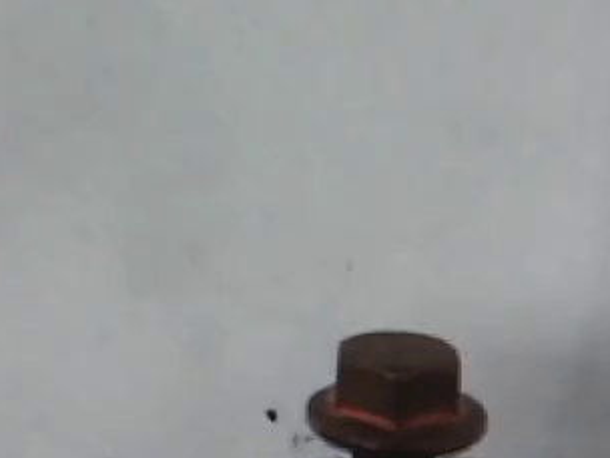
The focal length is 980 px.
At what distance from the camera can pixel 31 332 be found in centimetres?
15.9

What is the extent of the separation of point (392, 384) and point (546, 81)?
0.066 m

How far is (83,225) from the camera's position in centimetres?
15.5

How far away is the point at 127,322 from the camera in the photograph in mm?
158

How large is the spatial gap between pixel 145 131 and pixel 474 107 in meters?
0.050

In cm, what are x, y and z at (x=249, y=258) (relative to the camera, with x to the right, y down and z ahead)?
(-0.9, 0.5, 15.3)

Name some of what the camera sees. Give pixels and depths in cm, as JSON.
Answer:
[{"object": "copper bolt", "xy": [394, 400], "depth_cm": 9.6}]

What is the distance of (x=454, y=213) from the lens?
0.149 meters

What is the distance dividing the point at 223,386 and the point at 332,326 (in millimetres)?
20

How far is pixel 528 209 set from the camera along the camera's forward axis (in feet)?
0.484

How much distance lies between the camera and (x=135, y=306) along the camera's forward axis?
0.157 meters

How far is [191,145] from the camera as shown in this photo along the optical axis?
0.150 m

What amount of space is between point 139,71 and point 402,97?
39 mm

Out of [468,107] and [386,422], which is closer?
[386,422]

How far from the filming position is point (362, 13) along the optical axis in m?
0.143

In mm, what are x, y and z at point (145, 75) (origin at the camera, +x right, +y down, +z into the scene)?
(-24, -23, 148)

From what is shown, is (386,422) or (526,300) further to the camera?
(526,300)
